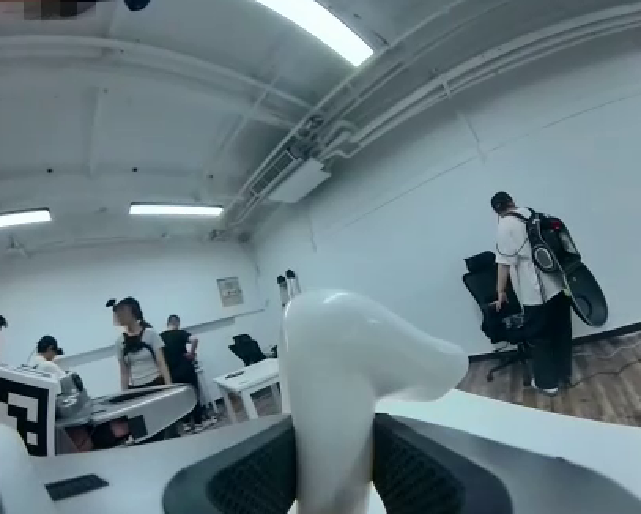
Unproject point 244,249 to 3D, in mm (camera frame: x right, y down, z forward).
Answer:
(-1554, -164, 4850)

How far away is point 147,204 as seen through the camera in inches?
98.97

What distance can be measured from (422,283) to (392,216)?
88.9cm

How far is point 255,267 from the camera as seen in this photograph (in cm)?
490.2

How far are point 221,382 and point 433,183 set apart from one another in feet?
9.518

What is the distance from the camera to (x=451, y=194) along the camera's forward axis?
7.753 ft

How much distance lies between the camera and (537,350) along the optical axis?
3.976 feet

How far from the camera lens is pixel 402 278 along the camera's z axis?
9.118 ft

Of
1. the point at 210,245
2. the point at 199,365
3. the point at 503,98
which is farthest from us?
the point at 210,245

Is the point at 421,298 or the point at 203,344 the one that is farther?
the point at 203,344

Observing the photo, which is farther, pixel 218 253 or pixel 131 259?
pixel 218 253

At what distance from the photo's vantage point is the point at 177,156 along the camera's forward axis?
2.779 meters

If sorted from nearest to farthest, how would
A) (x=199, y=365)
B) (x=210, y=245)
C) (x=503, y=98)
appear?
(x=503, y=98), (x=199, y=365), (x=210, y=245)

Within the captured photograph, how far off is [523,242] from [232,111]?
9.470 feet

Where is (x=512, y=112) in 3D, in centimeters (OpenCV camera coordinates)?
(189.9, -156.4, 185.1)

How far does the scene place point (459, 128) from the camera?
2262 millimetres

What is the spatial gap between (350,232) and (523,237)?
2225 mm

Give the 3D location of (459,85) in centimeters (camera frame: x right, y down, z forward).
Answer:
(127.6, -170.5, 187.1)

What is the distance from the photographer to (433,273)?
2.505m

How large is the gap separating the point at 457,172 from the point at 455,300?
140.1 centimetres

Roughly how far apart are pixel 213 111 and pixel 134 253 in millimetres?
2606

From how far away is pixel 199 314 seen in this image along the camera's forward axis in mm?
3808

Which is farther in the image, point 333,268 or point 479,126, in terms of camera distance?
point 333,268
